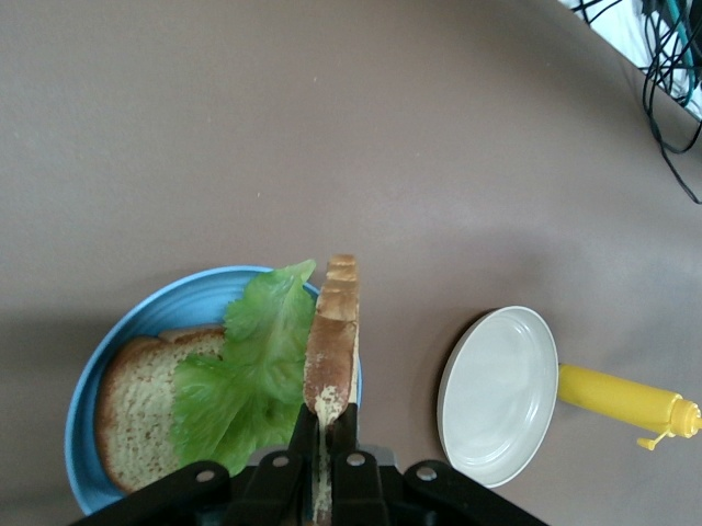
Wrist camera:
**Question:** Can you see whether the lettuce leaf at pixel (249, 373) or point (570, 261) is farther from the camera?
**Answer:** Point (570, 261)

**Question:** Who's farther from the camera here, point (635, 403) or point (155, 300)?
**Answer:** Point (635, 403)

**Question:** What depth would a depth sensor at the camera report for the bottom toast slice at pixel (137, 406)? Give it in cm. Round it. Say it as you would aloud.
**Answer:** Twenty-six centimetres

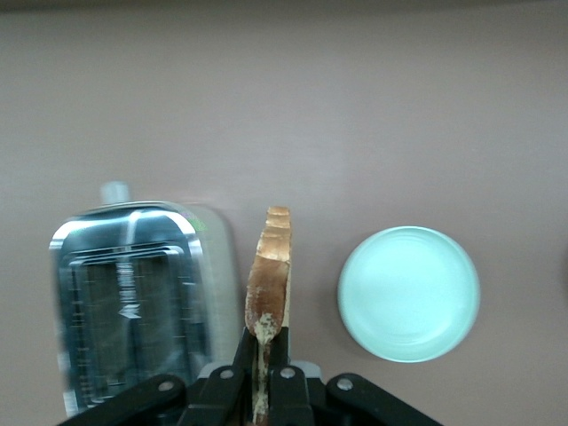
**Question:** What depth would a depth sensor at the camera report for the pale green plate at pixel (407, 293)? Give it in cm. Round it. Say it as you would aloud.
**Answer:** Fifty-one centimetres

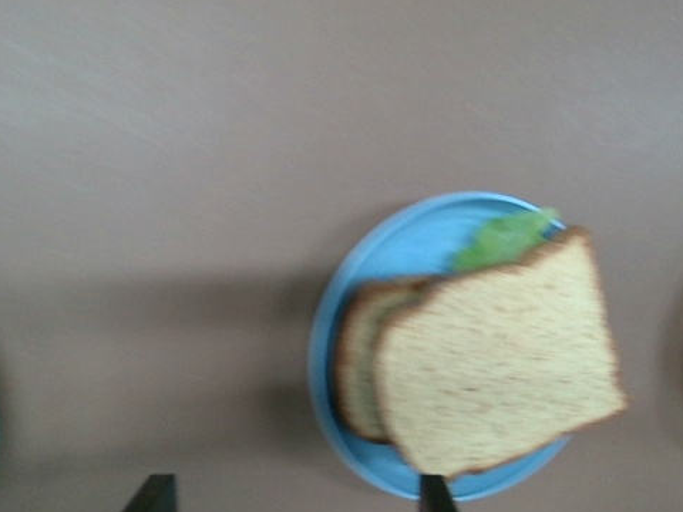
**Question:** What depth would a depth sensor at the camera report for the sandwich at pixel (498, 353)? Give it in cm. Round it. Say it as you would aloud.
**Answer:** Twenty-eight centimetres

